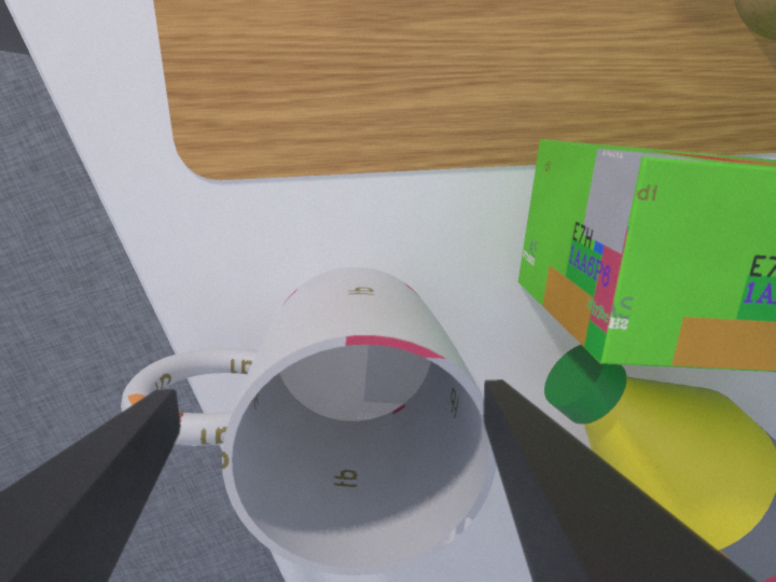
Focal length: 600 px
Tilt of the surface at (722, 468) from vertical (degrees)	55
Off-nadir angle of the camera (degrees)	18
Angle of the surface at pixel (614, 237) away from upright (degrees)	0
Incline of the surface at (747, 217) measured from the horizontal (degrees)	0
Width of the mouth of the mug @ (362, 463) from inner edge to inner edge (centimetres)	8
